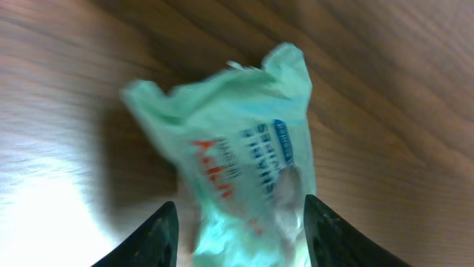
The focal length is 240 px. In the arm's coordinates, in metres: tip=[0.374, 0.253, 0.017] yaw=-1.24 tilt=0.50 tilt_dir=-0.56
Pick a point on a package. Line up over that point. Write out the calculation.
Package: pixel (226, 127)
Spot straight below the gripper: (227, 212)
Gap right in the image ≈ -0.001 m
Gap up in the image ≈ 0.036 m
Image right, in the arm's axes = (cos(yaw), sin(yaw)) = (cos(-1.24), sin(-1.24)) = (0.325, -0.946)
Image up, in the arm's axes = (-sin(yaw), cos(yaw)) = (0.946, 0.325)
Move = gap right * image right + gap up * image up = -0.001 * (0.325, -0.946) + 0.036 * (0.946, 0.325) = (0.034, 0.013) m
Goal = tip + move = (0.374, 0.253) + (0.034, 0.013) = (0.408, 0.266) m
Length of the move = sqrt(0.034^2 + 0.013^2) = 0.036 m
Lined up already (within 0.02 m)? 0.036 >= 0.02, so no
